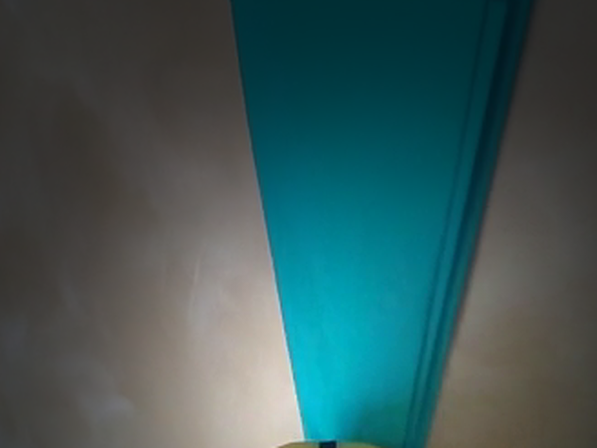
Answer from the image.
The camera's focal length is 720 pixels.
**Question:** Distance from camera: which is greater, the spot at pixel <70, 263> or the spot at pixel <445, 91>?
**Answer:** the spot at pixel <70, 263>

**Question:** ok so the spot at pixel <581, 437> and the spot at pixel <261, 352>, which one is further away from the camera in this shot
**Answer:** the spot at pixel <261, 352>

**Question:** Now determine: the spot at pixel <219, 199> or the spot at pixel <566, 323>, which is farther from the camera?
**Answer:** the spot at pixel <219, 199>

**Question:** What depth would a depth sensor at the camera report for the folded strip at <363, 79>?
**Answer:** 87 millimetres

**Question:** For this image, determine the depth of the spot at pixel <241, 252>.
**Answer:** 104 millimetres

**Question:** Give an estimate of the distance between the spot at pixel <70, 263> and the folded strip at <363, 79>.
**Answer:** 70 millimetres

